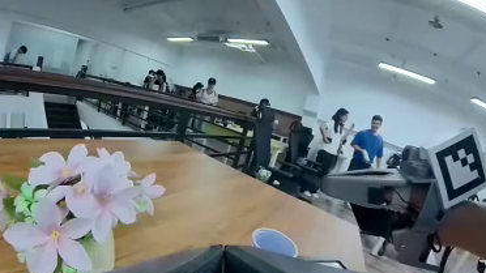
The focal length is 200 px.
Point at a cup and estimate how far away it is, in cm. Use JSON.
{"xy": [273, 240], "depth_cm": 31.7}
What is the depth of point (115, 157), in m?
0.263
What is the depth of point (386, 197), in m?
0.171
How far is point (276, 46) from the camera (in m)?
4.949
